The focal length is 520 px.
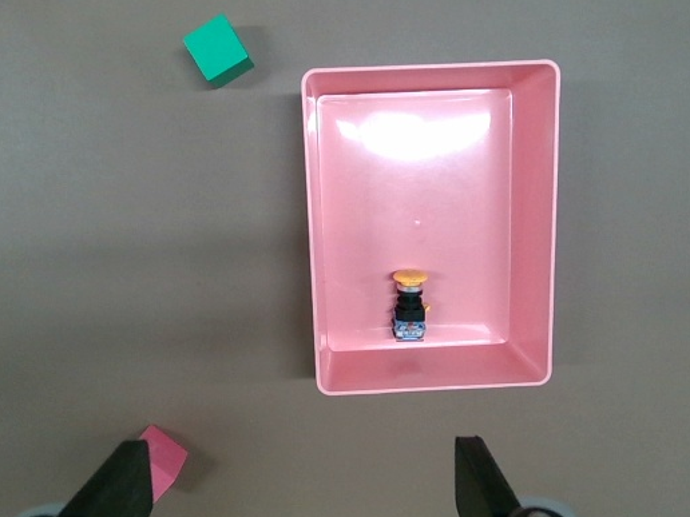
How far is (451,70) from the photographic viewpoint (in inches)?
19.19

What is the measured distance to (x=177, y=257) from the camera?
600 mm

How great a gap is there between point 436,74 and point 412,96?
7.1 centimetres

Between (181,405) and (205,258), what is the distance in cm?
18.9

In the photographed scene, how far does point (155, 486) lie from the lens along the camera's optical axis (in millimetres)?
587

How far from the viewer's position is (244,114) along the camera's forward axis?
1.875ft

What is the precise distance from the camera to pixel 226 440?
2.117ft

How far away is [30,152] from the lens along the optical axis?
0.57m

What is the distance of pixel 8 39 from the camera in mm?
550

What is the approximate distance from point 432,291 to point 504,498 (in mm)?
505

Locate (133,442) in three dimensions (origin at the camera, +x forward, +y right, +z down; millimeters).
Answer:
(143, -59, 51)

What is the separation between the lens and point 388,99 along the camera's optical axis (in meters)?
0.57

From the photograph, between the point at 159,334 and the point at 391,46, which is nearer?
the point at 391,46

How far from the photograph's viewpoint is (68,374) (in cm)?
62.4

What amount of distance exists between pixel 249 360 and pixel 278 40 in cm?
36.9

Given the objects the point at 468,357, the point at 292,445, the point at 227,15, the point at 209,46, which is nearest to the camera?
the point at 209,46

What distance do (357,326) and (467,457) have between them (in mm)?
488

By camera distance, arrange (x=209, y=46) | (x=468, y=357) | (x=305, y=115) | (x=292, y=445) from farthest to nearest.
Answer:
(x=292, y=445), (x=468, y=357), (x=209, y=46), (x=305, y=115)

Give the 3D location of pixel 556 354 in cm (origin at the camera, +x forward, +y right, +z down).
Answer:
(63.4, 25.9, 11.8)

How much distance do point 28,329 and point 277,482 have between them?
36.0 centimetres

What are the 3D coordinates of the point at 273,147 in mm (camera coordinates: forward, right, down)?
(579, -80, -125)

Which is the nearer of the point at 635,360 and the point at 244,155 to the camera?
the point at 244,155

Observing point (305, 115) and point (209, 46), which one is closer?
point (305, 115)
